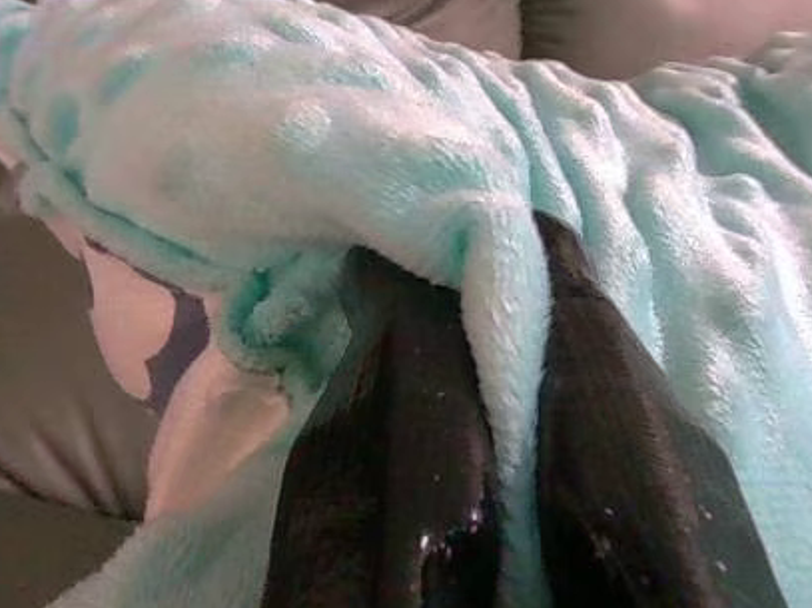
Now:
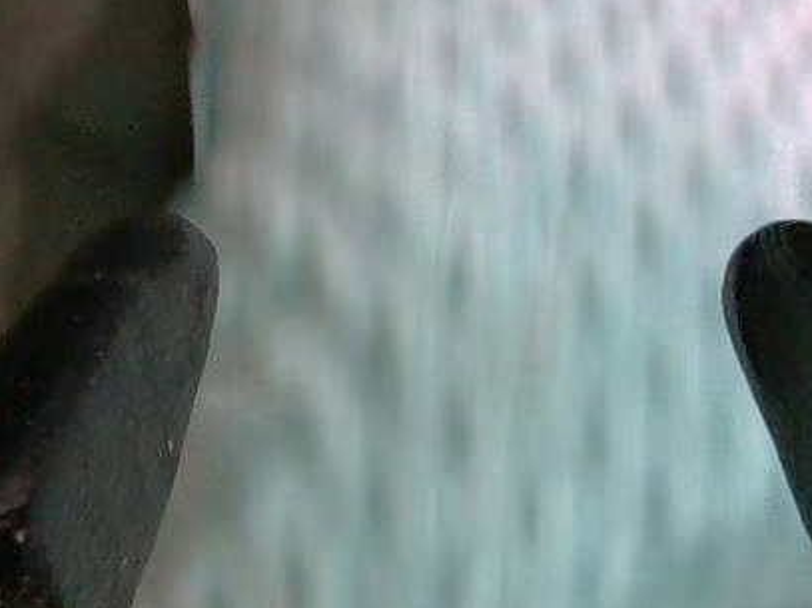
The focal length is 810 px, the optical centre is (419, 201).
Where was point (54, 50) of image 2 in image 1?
out of view
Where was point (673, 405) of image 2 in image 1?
hidden
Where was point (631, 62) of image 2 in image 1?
hidden
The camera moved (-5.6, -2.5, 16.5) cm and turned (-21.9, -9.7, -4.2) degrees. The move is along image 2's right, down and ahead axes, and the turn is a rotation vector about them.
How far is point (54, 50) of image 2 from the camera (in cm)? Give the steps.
Match in image 1: out of view, so can't triangulate
Depth ≈ 28.1 cm
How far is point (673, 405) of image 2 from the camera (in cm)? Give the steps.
Match in image 1: hidden, so can't triangulate
Depth ≈ 16.7 cm
